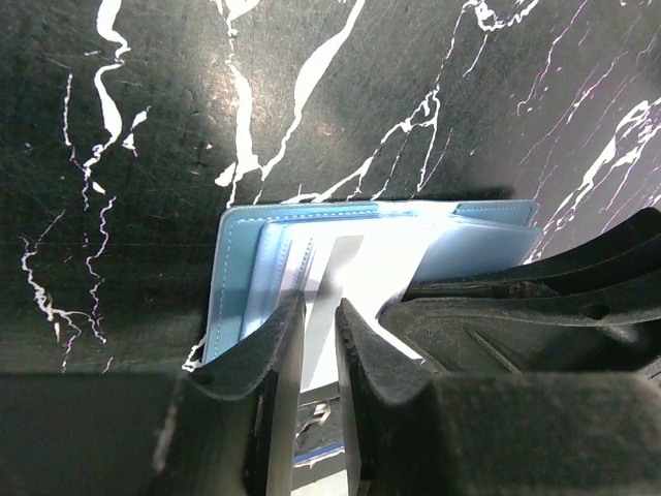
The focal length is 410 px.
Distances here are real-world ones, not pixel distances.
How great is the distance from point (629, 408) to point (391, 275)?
138mm

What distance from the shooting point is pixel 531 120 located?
166 millimetres

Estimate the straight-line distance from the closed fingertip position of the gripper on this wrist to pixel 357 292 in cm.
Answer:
2.3

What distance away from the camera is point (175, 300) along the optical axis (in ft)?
0.43

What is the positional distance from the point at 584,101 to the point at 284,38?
149 mm

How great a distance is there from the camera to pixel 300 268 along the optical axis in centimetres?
14.2

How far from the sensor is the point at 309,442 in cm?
28.2

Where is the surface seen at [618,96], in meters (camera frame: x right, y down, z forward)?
(0.139, -0.073, 0.188)

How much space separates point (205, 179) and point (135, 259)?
0.102 ft

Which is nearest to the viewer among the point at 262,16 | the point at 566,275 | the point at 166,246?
the point at 262,16

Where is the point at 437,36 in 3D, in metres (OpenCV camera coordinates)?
(0.033, -0.063, 0.117)

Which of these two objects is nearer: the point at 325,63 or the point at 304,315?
the point at 325,63

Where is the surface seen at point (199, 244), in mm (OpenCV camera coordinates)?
(-37, -2, 123)

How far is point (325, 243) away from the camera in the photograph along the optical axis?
14.1cm

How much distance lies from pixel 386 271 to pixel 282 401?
93 mm

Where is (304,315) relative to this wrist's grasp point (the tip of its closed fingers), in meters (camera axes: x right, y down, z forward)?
(-0.005, 0.005, 0.002)

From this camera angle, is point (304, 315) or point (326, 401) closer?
point (304, 315)

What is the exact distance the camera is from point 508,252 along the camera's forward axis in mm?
209

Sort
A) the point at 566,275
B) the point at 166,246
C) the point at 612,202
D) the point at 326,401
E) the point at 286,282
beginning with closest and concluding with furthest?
the point at 166,246
the point at 286,282
the point at 566,275
the point at 326,401
the point at 612,202

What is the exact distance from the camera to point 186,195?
0.11 meters

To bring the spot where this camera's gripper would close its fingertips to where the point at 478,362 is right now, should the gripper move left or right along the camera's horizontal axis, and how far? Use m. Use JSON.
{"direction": "right", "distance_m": 0.068}

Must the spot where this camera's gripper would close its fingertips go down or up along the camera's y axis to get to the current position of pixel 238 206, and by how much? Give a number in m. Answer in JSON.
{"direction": "up", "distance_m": 0.032}

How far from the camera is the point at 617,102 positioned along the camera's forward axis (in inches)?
7.52

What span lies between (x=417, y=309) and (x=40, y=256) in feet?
0.44

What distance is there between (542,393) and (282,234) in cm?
10.4

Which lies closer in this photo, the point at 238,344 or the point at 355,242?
the point at 238,344

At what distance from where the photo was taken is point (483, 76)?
0.14 metres
